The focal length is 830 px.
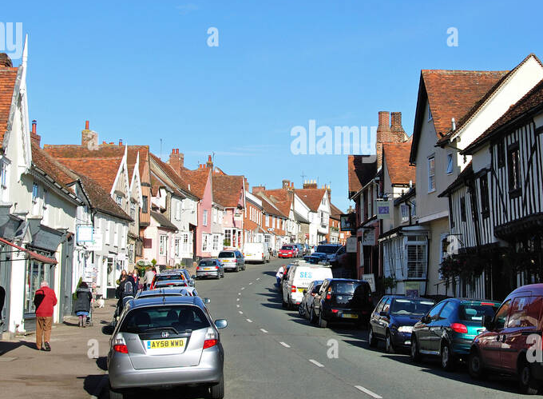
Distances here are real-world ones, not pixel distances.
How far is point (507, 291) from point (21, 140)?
16.4 meters

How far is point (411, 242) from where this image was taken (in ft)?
130

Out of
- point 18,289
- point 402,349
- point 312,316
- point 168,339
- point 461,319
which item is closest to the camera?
point 168,339

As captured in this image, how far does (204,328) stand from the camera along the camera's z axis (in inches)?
516

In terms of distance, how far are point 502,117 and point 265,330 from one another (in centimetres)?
1115

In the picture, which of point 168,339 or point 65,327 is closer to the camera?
point 168,339

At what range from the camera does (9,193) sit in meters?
25.9

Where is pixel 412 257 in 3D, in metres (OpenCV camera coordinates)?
(6.86, 2.84, 40.24)

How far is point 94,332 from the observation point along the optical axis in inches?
1168

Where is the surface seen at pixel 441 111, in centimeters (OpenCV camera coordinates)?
(751, -388, 3636)

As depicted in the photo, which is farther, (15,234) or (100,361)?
(15,234)

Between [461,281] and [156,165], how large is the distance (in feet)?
135

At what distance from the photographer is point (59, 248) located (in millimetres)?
34641

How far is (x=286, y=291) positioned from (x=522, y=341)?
29287 mm

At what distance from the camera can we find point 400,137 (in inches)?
2253

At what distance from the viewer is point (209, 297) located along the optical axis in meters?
47.3

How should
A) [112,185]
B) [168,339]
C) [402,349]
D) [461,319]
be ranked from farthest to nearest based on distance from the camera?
[112,185], [402,349], [461,319], [168,339]

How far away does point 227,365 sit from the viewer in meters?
18.4

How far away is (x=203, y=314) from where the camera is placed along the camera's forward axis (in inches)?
525

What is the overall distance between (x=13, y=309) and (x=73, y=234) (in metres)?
9.64

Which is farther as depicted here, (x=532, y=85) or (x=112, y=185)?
(x=112, y=185)

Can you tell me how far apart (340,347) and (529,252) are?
6225mm

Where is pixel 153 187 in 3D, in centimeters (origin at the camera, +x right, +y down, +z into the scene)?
(-896, -93, 6469)
